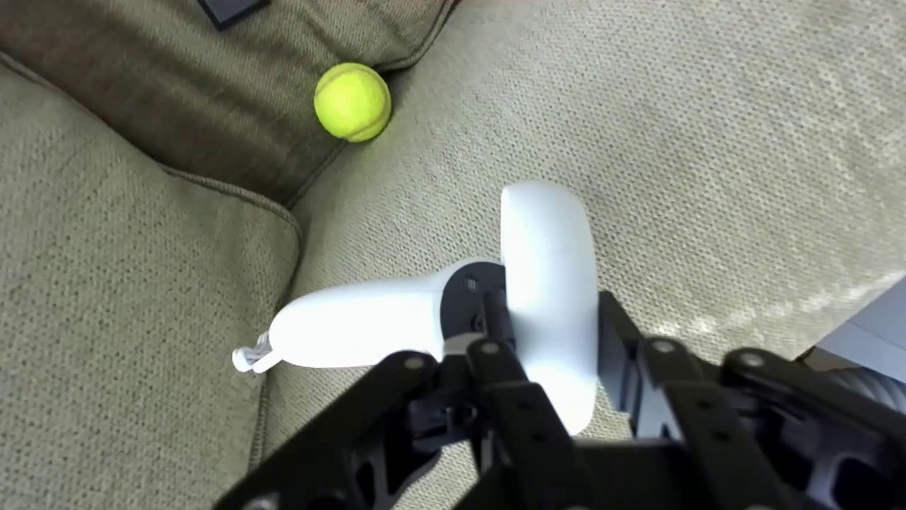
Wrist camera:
Input: How much distance separates the camera from the fuzzy yellow-green tennis ball?
Output: about 16.1 inches
Input: Looking at this photo, is the back cushion near column 135, row 284 or the darker seat cushion near column 226, row 103 farther from where the picture was taken?
Output: the darker seat cushion
Input: For a two-finger grasp, how wide is the fuzzy yellow-green tennis ball?
Output: about 2.4 inches
